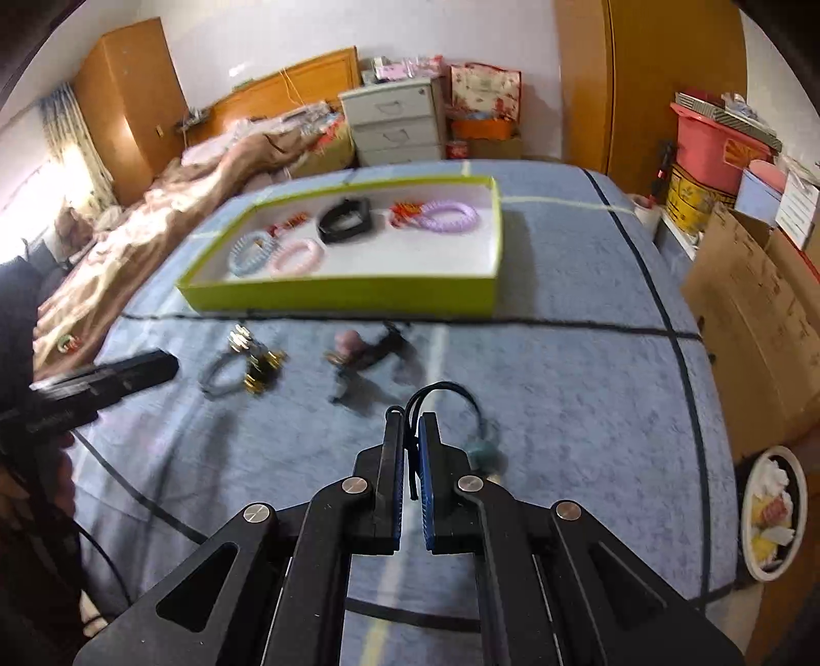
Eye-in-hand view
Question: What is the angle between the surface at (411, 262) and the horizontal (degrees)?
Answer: 1

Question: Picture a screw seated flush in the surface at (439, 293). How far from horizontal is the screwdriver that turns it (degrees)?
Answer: 0

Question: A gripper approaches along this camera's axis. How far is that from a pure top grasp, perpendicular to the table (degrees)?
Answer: 42

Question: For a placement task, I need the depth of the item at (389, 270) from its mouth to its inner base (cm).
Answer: 3.1

